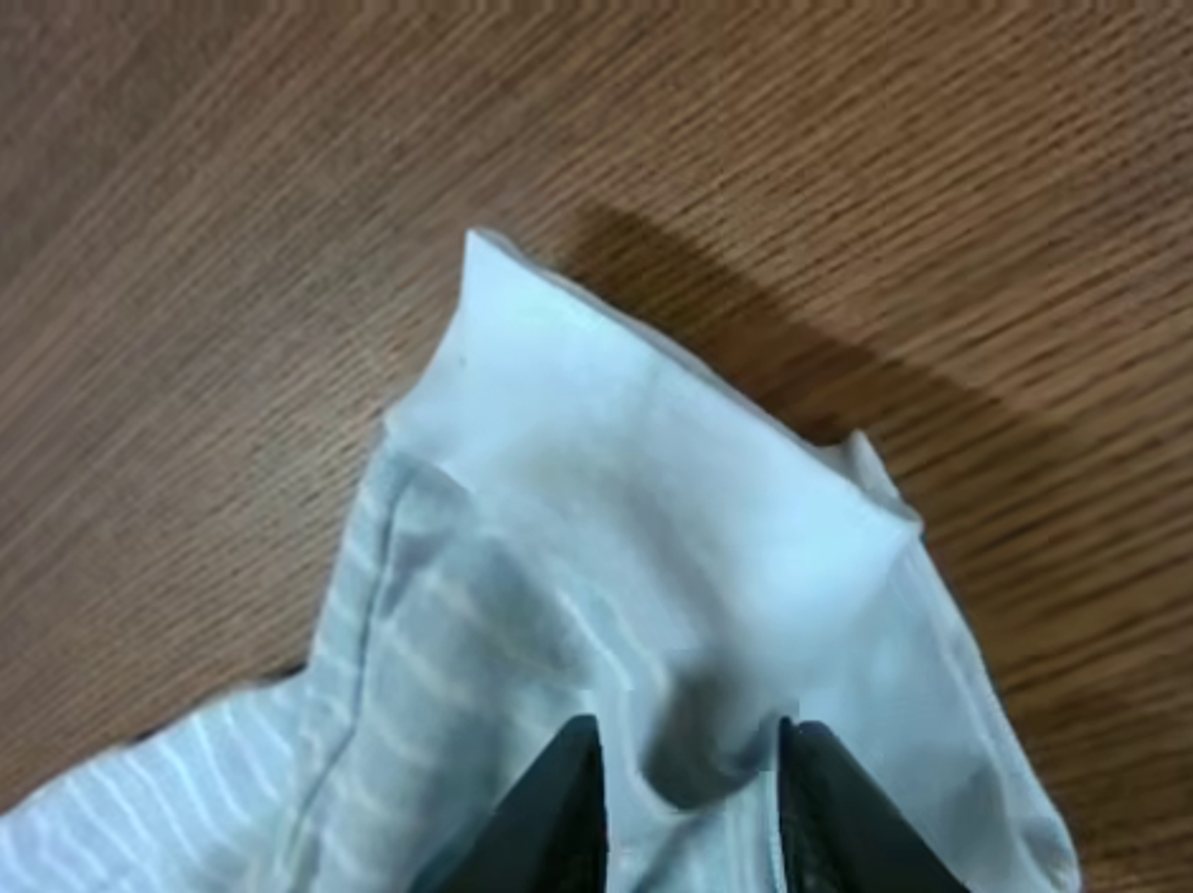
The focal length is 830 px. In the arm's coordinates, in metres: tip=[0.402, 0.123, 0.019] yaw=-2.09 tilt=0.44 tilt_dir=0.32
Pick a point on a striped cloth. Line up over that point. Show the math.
Striped cloth: pixel (625, 561)
Where the gripper would land: (771, 670)
Gap right in the picture ≈ -0.023 m
Gap up in the picture ≈ 0.014 m
Picture right, in the arm's axes = (cos(yaw), sin(yaw)) = (cos(-2.09), sin(-2.09)) = (-0.496, -0.868)
Picture up, in the arm's axes = (-sin(yaw), cos(yaw)) = (0.868, -0.496)
Move = gap right * picture right + gap up * picture up = -0.023 * (-0.496, -0.868) + 0.014 * (0.868, -0.496) = (0.024, 0.013) m
New position = tip + move = (0.402, 0.123) + (0.024, 0.013) = (0.426, 0.136) m
Distance to move = sqrt(0.024^2 + 0.013^2) = 0.027 m
Lined up to begin with (within 0.02 m)? 0.027 >= 0.02, so no
